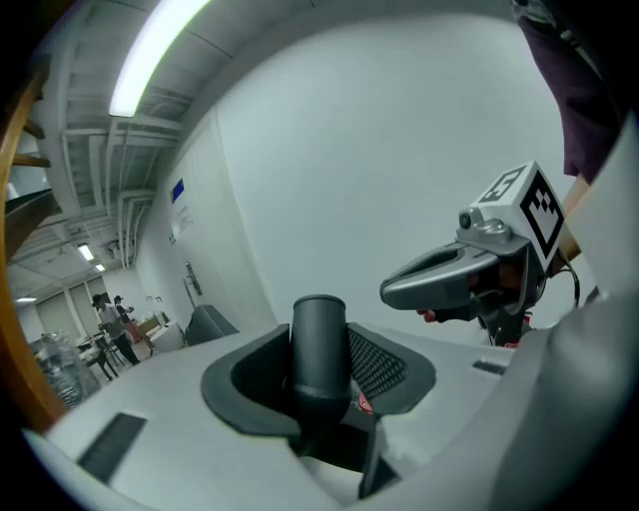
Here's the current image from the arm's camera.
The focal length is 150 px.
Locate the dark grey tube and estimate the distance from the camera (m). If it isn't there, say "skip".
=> (319, 344), 0.086 m
